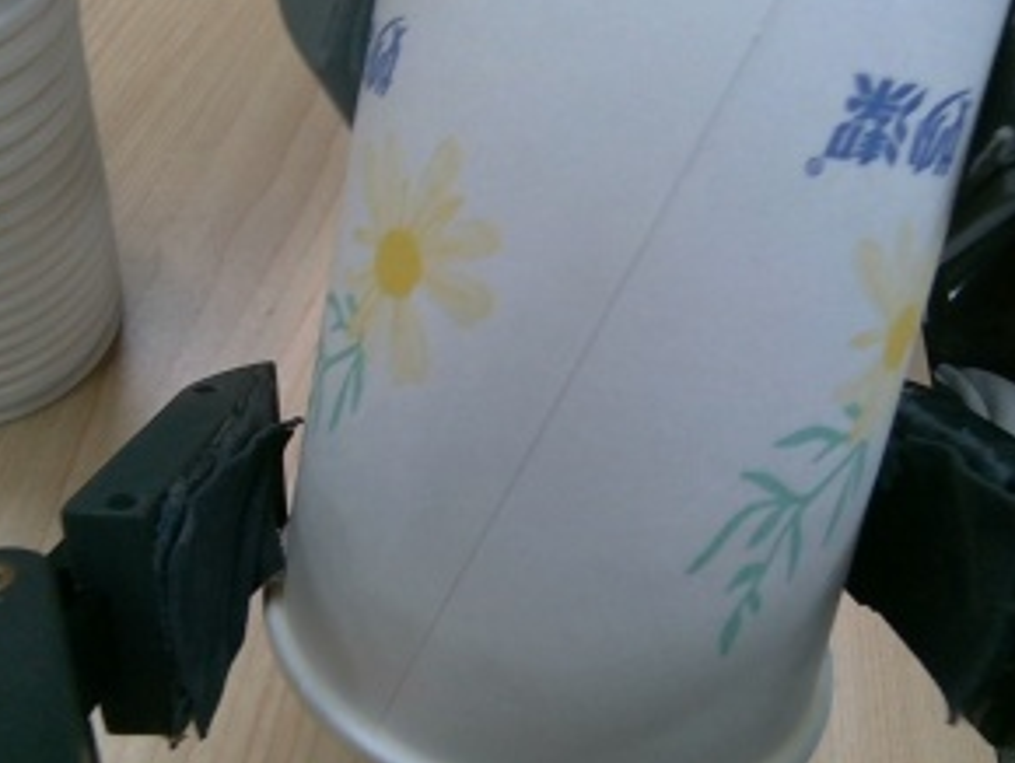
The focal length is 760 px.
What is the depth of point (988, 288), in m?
0.358
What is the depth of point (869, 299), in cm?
6.2
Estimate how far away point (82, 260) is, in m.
0.160
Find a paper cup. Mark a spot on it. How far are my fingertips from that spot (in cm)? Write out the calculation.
Where the fingertips would meet: at (537, 453), depth ~ 11.4 cm
Paper cup: at (656, 166), depth ~ 5.7 cm
Ahead = object depth - fingertip depth = 5.7 - 11.4 = -5.7 cm
Right of the fingertips ~ 0.4 cm
Down from the fingertips ~ -2.5 cm
Distance = sqrt(ahead**2 + right**2 + down**2) = sqrt((-5.7)**2 + 0.4**2 + (-2.5)**2) = 6.2 cm
